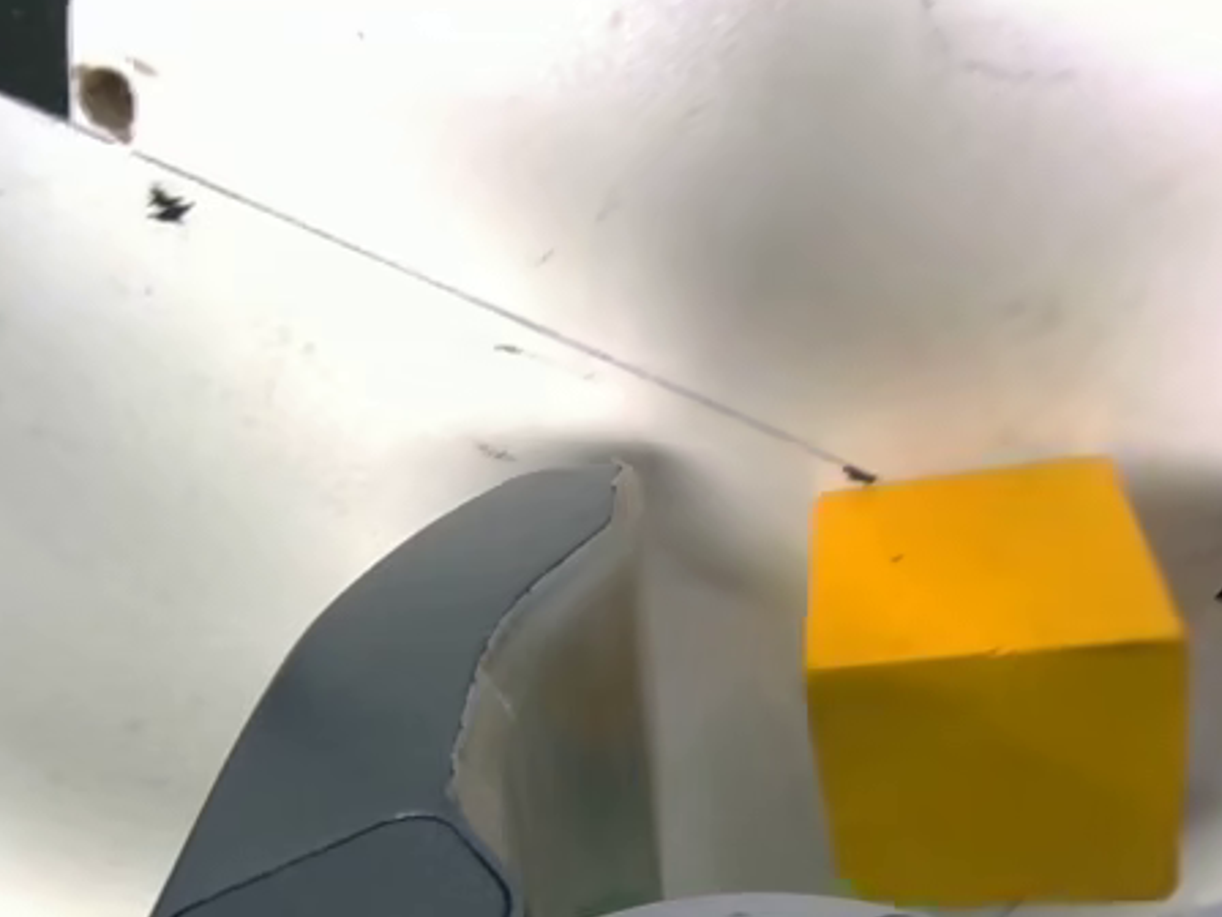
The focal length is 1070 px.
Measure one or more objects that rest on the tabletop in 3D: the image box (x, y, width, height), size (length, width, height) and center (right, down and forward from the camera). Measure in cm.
1. yellow cube: [807, 458, 382, 448]; [3.7, 3.4, 4.6]; [4.6, 2.5, 13.0] cm

